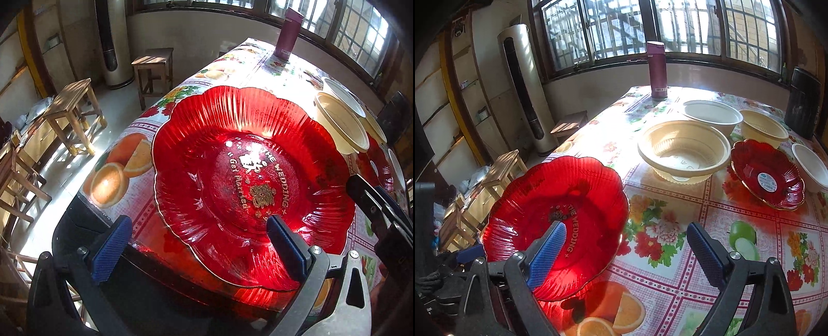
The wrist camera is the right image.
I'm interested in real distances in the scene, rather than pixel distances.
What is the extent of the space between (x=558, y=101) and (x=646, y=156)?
1.935m

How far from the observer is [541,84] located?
5.073 feet

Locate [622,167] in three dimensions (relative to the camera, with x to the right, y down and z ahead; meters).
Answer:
(-0.005, -0.019, 0.270)

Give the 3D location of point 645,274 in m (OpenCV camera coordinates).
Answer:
(0.020, 0.098, 0.139)

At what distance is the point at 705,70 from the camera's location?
90.9 centimetres

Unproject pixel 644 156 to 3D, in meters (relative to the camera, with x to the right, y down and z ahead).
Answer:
(0.025, -0.028, 0.207)

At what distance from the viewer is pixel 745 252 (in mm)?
130

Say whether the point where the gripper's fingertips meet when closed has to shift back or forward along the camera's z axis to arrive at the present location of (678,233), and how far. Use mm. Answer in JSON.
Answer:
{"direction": "forward", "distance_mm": 40}

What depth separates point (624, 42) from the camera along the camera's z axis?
108.9cm

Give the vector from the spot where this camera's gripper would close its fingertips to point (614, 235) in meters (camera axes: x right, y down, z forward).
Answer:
(-0.013, 0.020, 0.021)

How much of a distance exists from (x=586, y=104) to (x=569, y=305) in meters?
1.777

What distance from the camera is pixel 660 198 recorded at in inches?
8.30

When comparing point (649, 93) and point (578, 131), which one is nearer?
point (578, 131)

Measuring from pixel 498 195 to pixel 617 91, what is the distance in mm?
1417

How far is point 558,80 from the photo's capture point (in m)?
1.463

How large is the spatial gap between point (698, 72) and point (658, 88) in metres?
0.808

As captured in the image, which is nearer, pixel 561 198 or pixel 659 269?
pixel 659 269

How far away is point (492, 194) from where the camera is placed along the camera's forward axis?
93.8 centimetres

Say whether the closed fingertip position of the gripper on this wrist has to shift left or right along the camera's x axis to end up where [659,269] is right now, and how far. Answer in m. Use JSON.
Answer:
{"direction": "right", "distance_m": 0.033}

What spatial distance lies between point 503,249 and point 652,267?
186 mm

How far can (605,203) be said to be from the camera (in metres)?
0.198

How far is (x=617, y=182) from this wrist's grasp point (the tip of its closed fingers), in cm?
6.1

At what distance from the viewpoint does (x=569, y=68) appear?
55.89 inches

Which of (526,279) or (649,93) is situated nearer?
(526,279)

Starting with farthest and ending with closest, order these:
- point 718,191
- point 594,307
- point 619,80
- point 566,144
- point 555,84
1. point 555,84
2. point 619,80
3. point 566,144
4. point 718,191
5. point 594,307

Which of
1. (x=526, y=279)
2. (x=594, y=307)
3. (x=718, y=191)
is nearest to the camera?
(x=526, y=279)

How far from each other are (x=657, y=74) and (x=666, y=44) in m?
0.987
